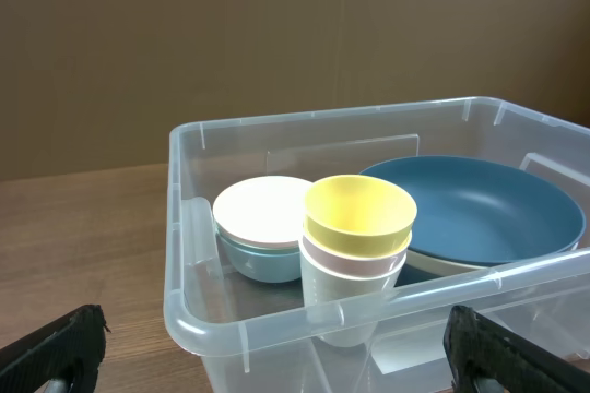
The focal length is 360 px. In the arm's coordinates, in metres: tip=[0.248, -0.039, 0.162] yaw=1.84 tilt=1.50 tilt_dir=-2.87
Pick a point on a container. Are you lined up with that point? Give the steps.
Container: pixel (258, 321)
Spot straight below the gripper: below the image
Offset right in the image ≈ -0.008 m
Offset up in the image ≈ 0.035 m
Image right, in the arm's axes = (cos(yaw), sin(yaw)) = (cos(1.84), sin(1.84)) = (-0.266, 0.964)
Image up, in the arm's axes = (-sin(yaw), cos(yaw)) = (-0.964, -0.266)
Move = offset right × image right + offset up × image up = -0.008 × (-0.266, 0.964) + 0.035 × (-0.964, -0.266) = (-0.032, -0.017) m
Target = tip + move = (0.248, -0.039) + (-0.032, -0.017) = (0.216, -0.056) m
Distance to move = √((-0.032)² + (-0.017)²) = 0.036 m
Lined up (within 0.02 m)? 0.036 ≥ 0.02, so no
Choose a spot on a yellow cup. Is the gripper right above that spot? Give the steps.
Yellow cup: pixel (360, 209)
Spot straight below the gripper: below the image
Offset right in the image ≈ 0.060 m
Offset up in the image ≈ 0.153 m
Image right, in the arm's axes = (cos(yaw), sin(yaw)) = (cos(1.84), sin(1.84)) = (-0.266, 0.964)
Image up, in the arm's axes = (-sin(yaw), cos(yaw)) = (-0.964, -0.266)
Move = offset right × image right + offset up × image up = 0.060 × (-0.266, 0.964) + 0.153 × (-0.964, -0.266) = (-0.163, 0.017) m
Target = tip + move = (0.248, -0.039) + (-0.163, 0.017) = (0.085, -0.022) m
Distance to move = √((-0.163)² + 0.017²) = 0.164 m
Lined up (within 0.02 m)? 0.164 ≥ 0.02, so no
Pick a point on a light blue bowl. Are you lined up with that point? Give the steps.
Light blue bowl: pixel (268, 265)
Spot straight below the gripper: below the image
Offset right in the image ≈ -0.010 m
Offset up in the image ≈ 0.178 m
Image right, in the arm's axes = (cos(yaw), sin(yaw)) = (cos(1.84), sin(1.84)) = (-0.266, 0.964)
Image up, in the arm's axes = (-sin(yaw), cos(yaw)) = (-0.964, -0.266)
Move = offset right × image right + offset up × image up = -0.010 × (-0.266, 0.964) + 0.178 × (-0.964, -0.266) = (-0.169, -0.057) m
Target = tip + move = (0.248, -0.039) + (-0.169, -0.057) = (0.079, -0.096) m
Distance to move = √((-0.169)² + (-0.057)²) = 0.178 m
Lined up (within 0.02 m)? 0.178 ≥ 0.02, so no
